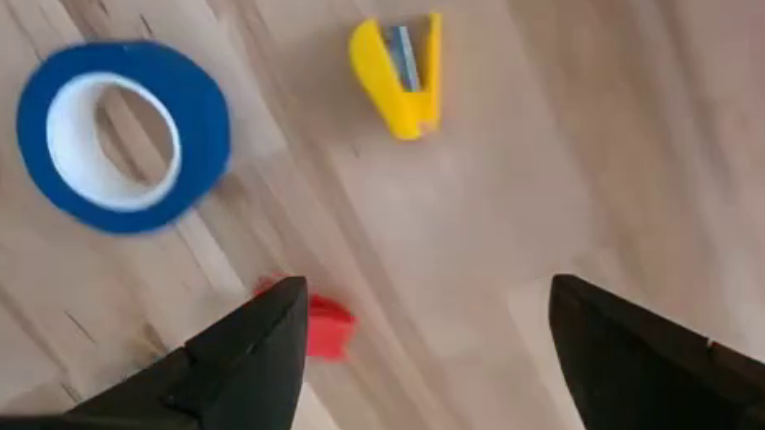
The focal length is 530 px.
**Is a gripper opening of 20 cm wide enough to fit around the blue tape roll? Write 1 for yes and 0 for no.**
1

**The blue tape roll: which way does the small yellow stapler have to move to get there, right or left?**
left

**Starting at the blue tape roll in the picture, would you move down or up to reach the small yellow stapler?**
up

